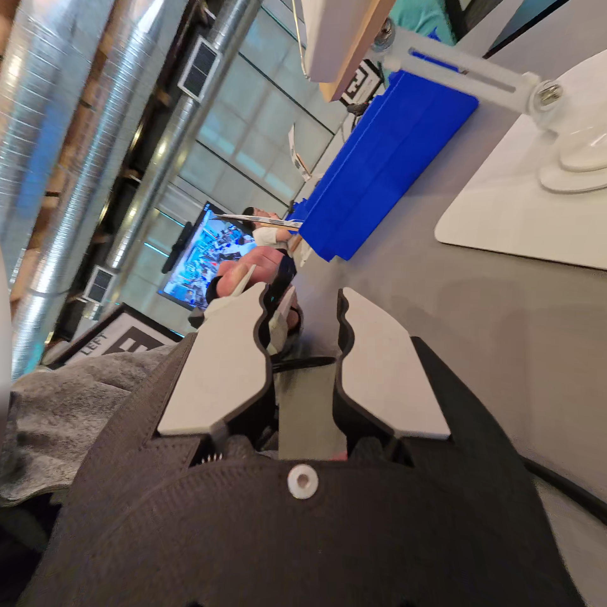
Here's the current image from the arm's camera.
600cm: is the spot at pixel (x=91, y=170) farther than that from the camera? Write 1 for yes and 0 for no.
0
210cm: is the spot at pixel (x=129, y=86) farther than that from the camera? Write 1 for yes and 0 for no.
1
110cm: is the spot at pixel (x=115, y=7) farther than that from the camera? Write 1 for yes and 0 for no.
1
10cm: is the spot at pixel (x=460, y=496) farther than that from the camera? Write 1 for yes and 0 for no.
0
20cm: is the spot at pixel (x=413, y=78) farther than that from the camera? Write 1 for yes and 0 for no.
1
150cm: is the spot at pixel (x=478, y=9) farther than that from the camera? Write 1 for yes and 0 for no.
1
